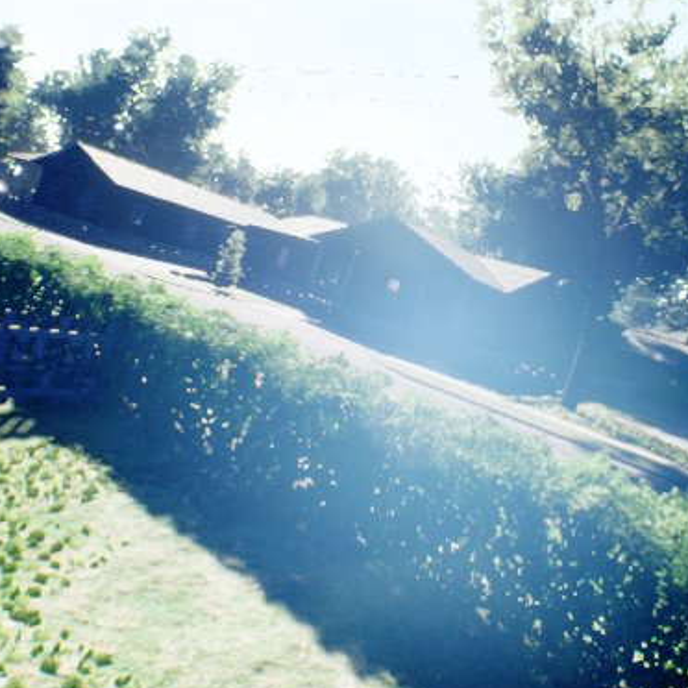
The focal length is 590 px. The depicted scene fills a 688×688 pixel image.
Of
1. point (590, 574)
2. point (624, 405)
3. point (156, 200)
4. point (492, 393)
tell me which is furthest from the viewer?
point (156, 200)

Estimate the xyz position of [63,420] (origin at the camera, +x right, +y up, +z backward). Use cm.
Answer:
(-366, -93, -866)

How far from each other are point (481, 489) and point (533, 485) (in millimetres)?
489

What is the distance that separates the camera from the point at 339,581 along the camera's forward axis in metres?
6.36

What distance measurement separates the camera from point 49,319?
27.8 ft

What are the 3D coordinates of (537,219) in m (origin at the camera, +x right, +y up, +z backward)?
(16.50, 10.65, -47.55)

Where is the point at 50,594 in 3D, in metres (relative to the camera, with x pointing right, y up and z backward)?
(-2.15, -1.82, -5.11)

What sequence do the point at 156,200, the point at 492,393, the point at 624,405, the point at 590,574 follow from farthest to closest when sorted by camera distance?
the point at 156,200 > the point at 624,405 > the point at 492,393 > the point at 590,574

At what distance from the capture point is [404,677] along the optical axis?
5060 mm

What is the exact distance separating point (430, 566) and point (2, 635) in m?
3.40

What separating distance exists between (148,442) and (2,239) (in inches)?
244

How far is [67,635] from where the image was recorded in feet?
15.4

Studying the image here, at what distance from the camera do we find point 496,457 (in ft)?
18.8

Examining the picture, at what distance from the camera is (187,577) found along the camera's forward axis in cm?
577

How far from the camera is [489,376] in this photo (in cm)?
3022

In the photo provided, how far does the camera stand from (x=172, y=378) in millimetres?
8354

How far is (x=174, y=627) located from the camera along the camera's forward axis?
5.07m

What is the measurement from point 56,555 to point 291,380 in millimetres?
2844

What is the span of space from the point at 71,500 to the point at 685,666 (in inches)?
226

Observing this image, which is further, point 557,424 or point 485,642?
point 557,424

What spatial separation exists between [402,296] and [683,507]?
106 ft

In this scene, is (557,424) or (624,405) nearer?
(557,424)
